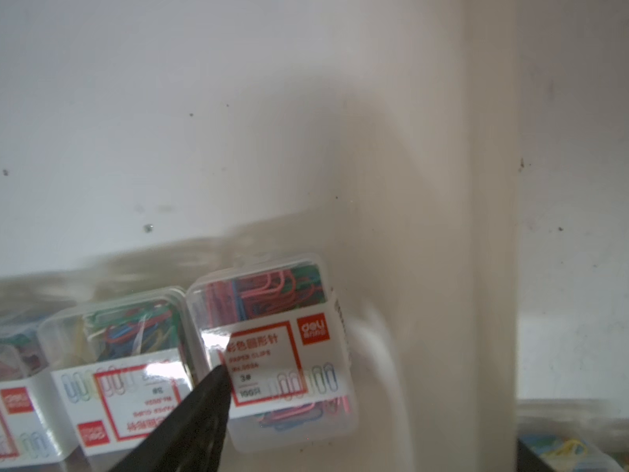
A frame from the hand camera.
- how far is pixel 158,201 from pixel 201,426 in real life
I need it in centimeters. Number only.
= 7.7
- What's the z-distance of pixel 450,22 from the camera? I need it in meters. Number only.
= 0.096
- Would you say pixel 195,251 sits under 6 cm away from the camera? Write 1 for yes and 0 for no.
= 0
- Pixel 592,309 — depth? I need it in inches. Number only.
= 4.5
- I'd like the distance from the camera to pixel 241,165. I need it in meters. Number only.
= 0.107
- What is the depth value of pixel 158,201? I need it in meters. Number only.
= 0.109
